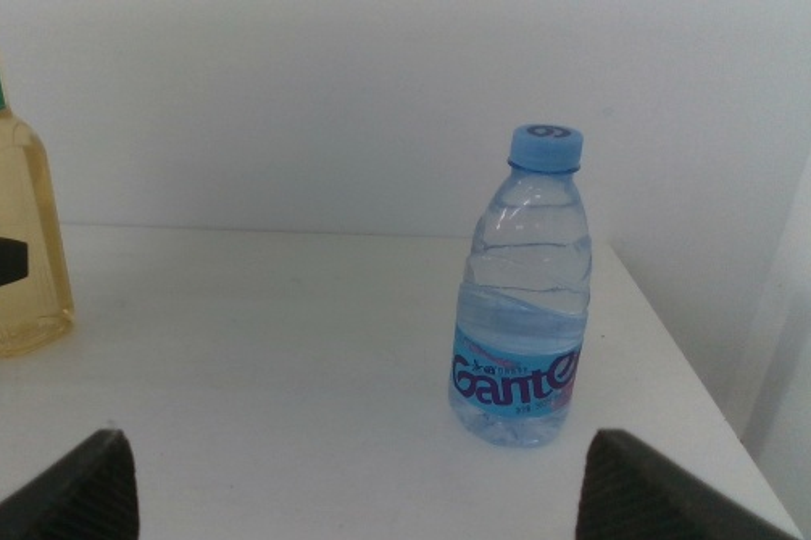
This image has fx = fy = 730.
[INFO] fingers to the bottle at <523, 297> forward along the gripper's axis: 23.0 cm
[INFO] sideways offset of the bottle at <523, 297> from fingertips: 9.1 cm to the right
